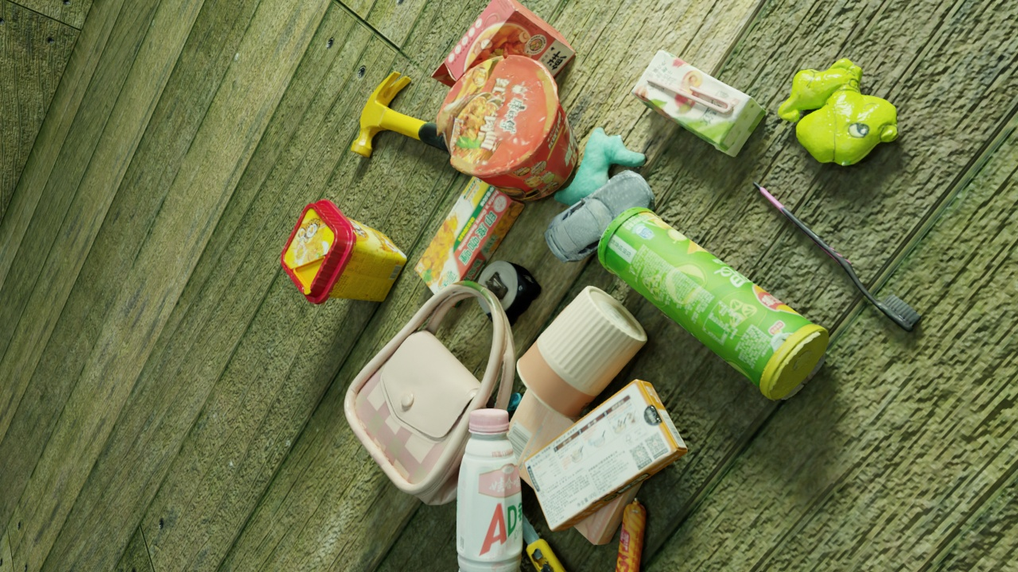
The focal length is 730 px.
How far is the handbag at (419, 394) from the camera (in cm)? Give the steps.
Opposite edges: (490, 291), (384, 473)
Real size ≈ 23.8 cm
Size in pixels = √((490 - 384)² + (473 - 291)²) = 211 px
Depth = focal length × real size / size in pixels = 730 × 23.8 / 211 = 82.3 cm
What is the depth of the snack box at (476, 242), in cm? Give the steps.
Opposite edges: (499, 190), (433, 292)
Real size ≈ 14.8 cm
Size in pixels = √((499 - 433)² + (292 - 190)²) = 121 px
Depth = focal length × real size / size in pixels = 730 × 14.8 / 121 = 89.3 cm
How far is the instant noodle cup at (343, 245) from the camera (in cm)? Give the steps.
Opposite edges: (290, 233), (388, 293)
Real size ≈ 15.2 cm
Size in pixels = √((388 - 290)² + (293 - 233)²) = 115 px
Depth = focal length × real size / size in pixels = 730 × 15.2 / 115 = 96.5 cm
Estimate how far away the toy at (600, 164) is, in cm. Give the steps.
Opposite edges: (614, 134), (572, 205)
Real size ≈ 8.7 cm
Size in pixels = √((614 - 572)² + (205 - 134)²) = 82 px
Depth = focal length × real size / size in pixels = 730 × 8.7 / 82 = 77.5 cm
